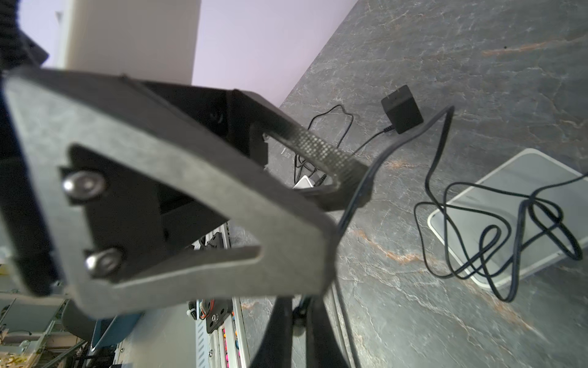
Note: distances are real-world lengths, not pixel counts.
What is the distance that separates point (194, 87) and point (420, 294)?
0.817 ft

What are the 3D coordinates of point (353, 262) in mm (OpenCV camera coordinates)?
(72, 102, 264)

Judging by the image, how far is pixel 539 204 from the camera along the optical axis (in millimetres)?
173

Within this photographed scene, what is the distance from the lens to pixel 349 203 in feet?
0.280

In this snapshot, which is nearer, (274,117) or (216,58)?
(274,117)

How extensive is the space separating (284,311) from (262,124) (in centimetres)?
7.4

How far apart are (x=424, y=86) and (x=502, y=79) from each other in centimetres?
8.3

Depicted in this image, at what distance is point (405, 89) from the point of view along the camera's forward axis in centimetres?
26.0

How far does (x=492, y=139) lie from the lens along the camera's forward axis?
21.7cm

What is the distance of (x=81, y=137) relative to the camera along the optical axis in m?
0.045

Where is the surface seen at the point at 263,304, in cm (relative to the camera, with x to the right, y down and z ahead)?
(-5.6, 19.6, 33.7)

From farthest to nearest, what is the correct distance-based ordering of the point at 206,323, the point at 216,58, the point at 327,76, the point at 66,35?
1. the point at 216,58
2. the point at 327,76
3. the point at 206,323
4. the point at 66,35

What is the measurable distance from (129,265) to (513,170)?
28.5 cm

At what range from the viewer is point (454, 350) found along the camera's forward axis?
0.174 meters

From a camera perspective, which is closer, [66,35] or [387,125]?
[66,35]

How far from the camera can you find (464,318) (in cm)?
17.7

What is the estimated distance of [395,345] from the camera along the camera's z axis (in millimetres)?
201
